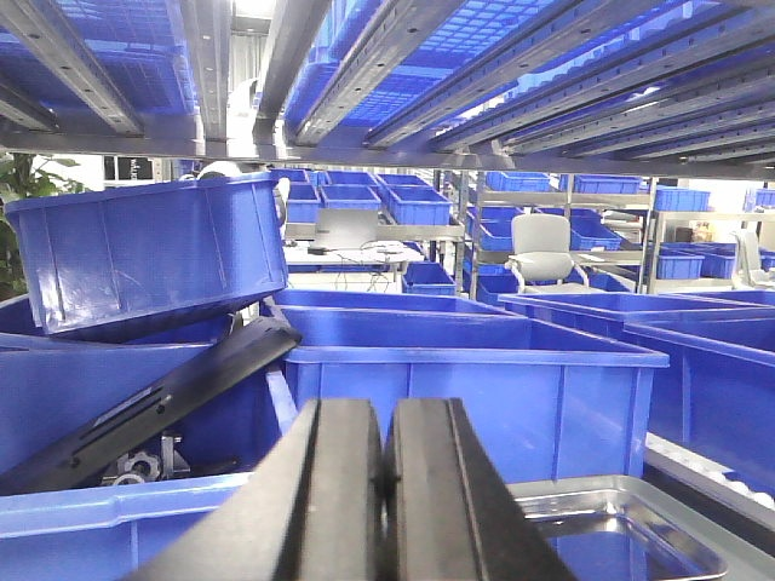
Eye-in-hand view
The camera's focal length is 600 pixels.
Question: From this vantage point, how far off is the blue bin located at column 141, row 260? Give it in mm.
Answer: 792

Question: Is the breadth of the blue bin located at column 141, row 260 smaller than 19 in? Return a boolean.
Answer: True

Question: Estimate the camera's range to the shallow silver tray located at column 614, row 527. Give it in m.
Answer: 0.649

